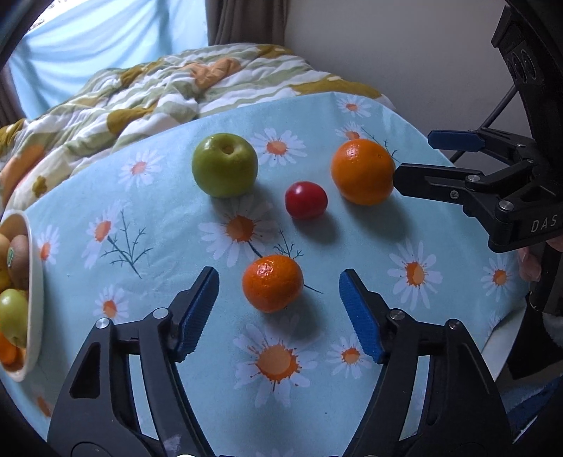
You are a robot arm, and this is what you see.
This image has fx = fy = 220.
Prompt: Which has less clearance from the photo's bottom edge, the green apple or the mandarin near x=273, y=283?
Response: the mandarin

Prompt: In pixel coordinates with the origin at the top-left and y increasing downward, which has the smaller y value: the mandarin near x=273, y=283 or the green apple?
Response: the green apple

